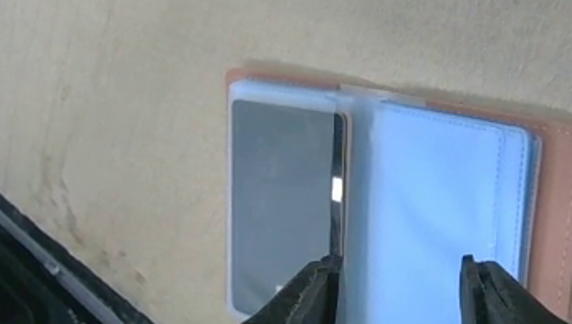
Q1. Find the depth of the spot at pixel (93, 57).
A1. 0.399 m from the camera.

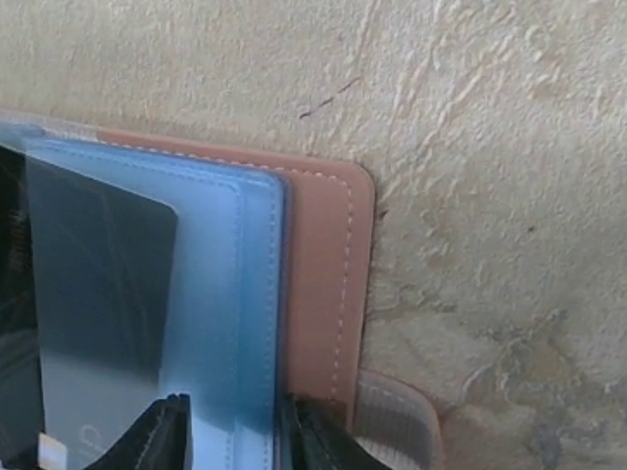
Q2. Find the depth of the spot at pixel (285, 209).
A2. 0.144 m from the camera.

